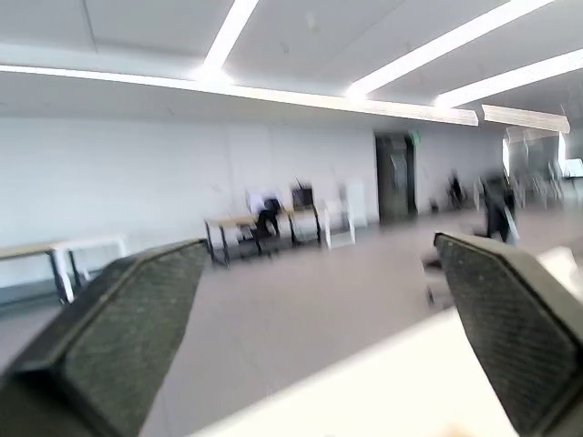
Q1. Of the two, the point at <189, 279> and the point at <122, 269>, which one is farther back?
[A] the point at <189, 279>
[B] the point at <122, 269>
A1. A

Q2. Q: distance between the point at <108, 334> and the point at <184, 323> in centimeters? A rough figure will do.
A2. 3 centimeters

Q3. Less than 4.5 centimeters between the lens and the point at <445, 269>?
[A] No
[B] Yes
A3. A

